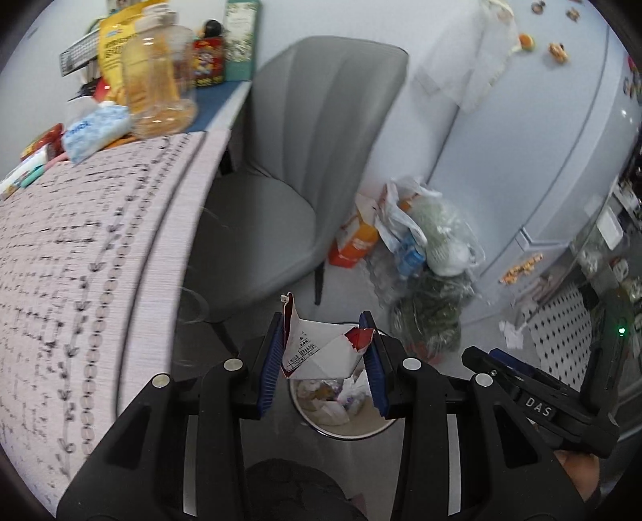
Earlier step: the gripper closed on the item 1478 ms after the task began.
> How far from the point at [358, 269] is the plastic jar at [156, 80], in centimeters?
103.1 cm
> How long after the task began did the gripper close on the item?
1478 ms
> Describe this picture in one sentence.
A black gripper holds a crumpled red and white wrapper above a small bin of rubbish in a room with a grey chair, a cloth-covered table, plastic bags of produce and a fridge.
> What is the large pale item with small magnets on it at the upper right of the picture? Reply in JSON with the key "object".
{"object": "fridge"}
